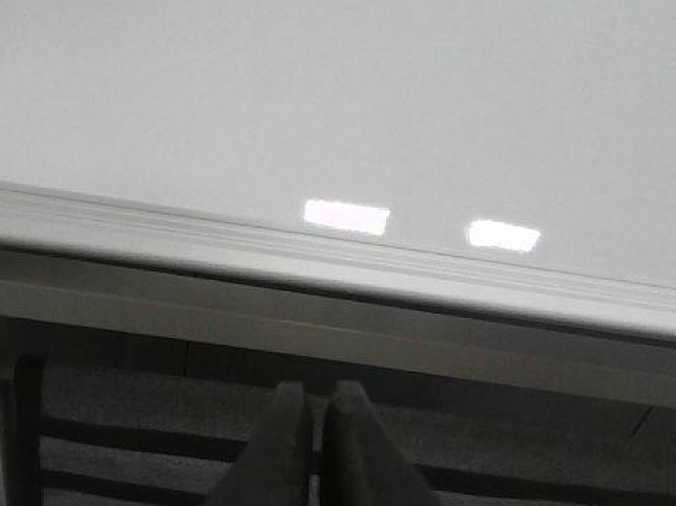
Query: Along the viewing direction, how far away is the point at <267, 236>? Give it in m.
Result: Estimated at 0.232m.
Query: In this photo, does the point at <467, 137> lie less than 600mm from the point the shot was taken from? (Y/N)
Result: Y
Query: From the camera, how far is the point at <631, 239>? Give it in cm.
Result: Its depth is about 24.7cm.
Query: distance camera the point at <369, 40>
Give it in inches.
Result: Close to 9.2in.
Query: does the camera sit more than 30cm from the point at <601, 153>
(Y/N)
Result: N
